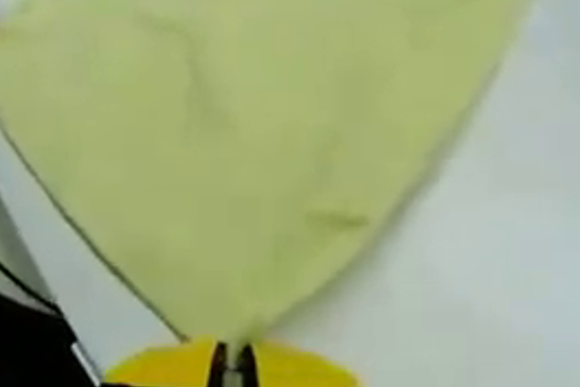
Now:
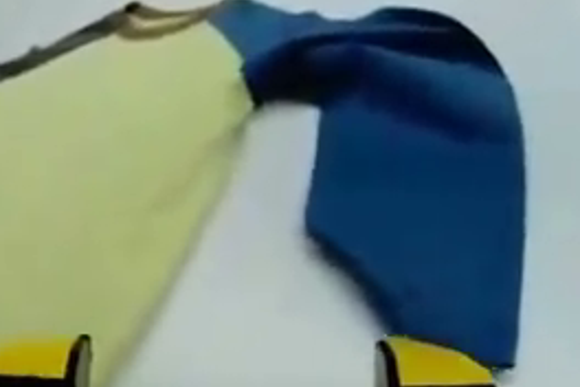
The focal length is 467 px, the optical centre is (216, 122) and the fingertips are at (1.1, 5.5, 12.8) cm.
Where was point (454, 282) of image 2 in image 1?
out of view
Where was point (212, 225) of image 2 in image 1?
[517, 39]
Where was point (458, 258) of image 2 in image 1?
out of view
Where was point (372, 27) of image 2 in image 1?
out of view
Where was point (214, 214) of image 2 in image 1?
[518, 29]
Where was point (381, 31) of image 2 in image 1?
out of view
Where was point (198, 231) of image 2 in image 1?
[506, 43]
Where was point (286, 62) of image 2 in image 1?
out of view
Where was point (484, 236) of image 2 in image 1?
out of view
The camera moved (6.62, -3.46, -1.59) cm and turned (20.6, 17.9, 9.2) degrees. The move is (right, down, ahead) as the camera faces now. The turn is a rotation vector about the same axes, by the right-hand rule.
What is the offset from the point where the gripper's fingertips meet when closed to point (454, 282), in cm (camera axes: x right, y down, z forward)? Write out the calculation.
Same point in image 1: out of view, so can't triangulate
Estimated depth ≈ 13.4 cm
Right of the camera ≈ 7.9 cm
Down from the camera ≈ 5.3 cm
From the fingertips = (right, down, depth) − fingertips = (7.9, 5.3, 13.4) − (1.1, 5.5, 12.8) = (6.8, -0.2, 0.6) cm
Between the fingers? no
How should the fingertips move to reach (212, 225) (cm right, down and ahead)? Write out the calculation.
Same point in image 1: (517, 39)
Lens distortion: too large to triangulate
Estimated depth ≈ 19.2 cm
Right of the camera = (x − centre x) × depth / focal length = (212 − 216) × 19.2 / 467 = -0.2 cm
Down from the camera = (y − centre y) × depth / focal length = (225 − 122) × 19.2 / 467 = 4.2 cm
From the fingertips = (right, down, depth) − fingertips = (-0.2, 4.2, 19.2) − (1.1, 5.5, 12.8) = (-1.3, -1.3, 6.4) cm
Between the fingers? no
